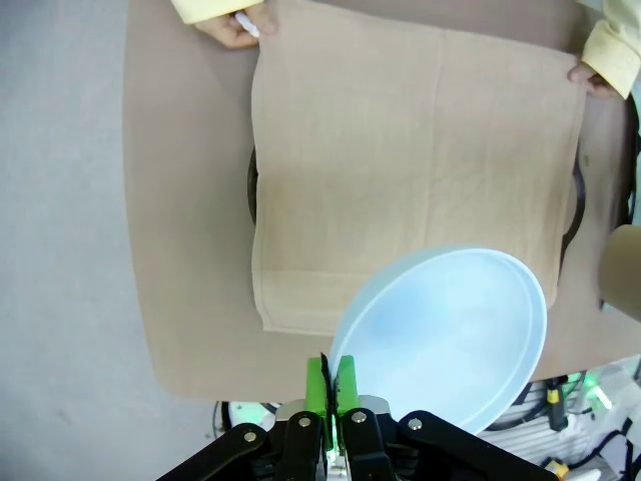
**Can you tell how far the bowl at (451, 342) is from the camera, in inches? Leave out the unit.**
6.4

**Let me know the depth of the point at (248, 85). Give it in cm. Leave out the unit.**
36.7

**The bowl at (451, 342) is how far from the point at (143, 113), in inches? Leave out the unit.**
15.4

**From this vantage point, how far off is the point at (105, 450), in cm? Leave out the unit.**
162.2

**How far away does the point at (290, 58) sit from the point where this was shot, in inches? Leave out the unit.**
13.6

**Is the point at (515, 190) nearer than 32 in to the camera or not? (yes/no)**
yes

